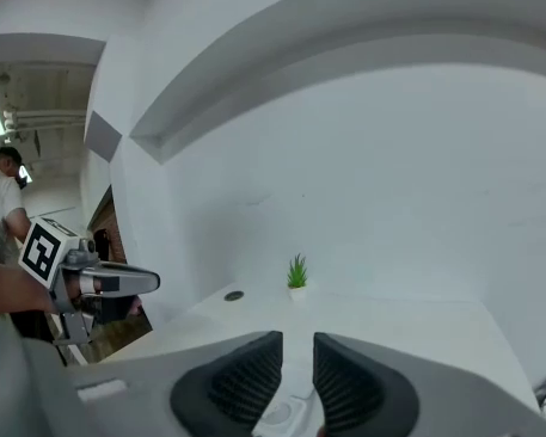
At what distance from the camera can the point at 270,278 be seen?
585 mm

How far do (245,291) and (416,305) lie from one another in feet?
1.691

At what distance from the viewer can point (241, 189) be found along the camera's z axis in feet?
1.952

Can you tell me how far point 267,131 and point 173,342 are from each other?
0.614m

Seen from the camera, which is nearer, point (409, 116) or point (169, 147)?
point (409, 116)

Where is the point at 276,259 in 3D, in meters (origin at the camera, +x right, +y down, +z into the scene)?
(0.010, 0.130, 0.559)

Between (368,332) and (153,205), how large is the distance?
3.352 ft

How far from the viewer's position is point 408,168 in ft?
1.067

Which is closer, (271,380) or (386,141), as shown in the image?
(271,380)

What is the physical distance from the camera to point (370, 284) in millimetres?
400

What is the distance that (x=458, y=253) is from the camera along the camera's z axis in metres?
0.274

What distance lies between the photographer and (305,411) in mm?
144

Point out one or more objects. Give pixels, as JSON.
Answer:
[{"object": "pack", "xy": [280, 422]}]

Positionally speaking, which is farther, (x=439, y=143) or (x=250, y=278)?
(x=250, y=278)

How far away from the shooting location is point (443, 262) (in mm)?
294

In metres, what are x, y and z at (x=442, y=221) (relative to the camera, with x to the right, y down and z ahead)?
(0.364, -0.005, 0.292)

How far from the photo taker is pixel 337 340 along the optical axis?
8.4 cm

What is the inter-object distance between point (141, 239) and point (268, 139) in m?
0.749
